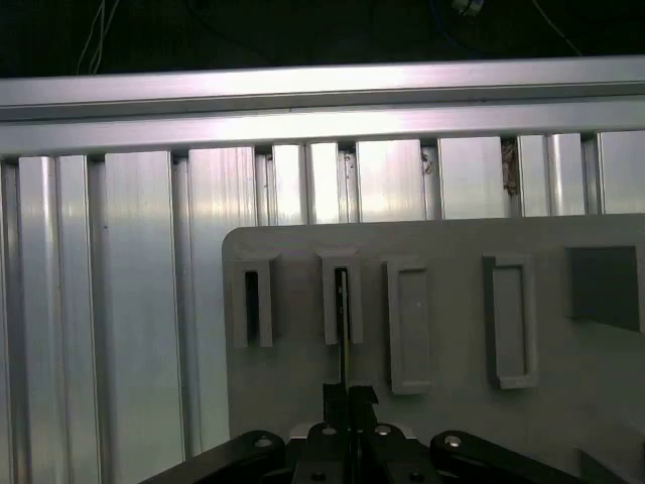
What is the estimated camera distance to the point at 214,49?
1.007 m

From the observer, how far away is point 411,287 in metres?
0.174

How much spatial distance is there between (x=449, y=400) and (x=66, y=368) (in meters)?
0.180

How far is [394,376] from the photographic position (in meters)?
0.171

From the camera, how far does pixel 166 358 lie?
187mm

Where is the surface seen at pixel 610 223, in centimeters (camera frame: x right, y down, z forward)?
(13.8, -1.2, 18.8)

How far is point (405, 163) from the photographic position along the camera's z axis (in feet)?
0.630

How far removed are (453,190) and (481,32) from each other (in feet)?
3.473

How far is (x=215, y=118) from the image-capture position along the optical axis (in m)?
0.190

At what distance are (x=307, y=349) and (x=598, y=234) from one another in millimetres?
147

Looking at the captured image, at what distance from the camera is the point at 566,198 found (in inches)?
7.60

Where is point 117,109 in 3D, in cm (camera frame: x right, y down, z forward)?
(-9.7, -6.6, 18.9)

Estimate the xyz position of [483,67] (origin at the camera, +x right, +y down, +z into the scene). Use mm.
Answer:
(79, -88, 193)

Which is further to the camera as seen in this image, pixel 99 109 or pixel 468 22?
pixel 468 22

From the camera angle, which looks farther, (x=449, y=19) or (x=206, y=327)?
(x=449, y=19)

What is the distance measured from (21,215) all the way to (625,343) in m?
0.291

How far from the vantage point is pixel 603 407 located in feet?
0.604

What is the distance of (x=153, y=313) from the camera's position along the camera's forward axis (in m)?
0.188

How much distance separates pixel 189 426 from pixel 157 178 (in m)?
0.118

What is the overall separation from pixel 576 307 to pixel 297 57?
3.255 ft
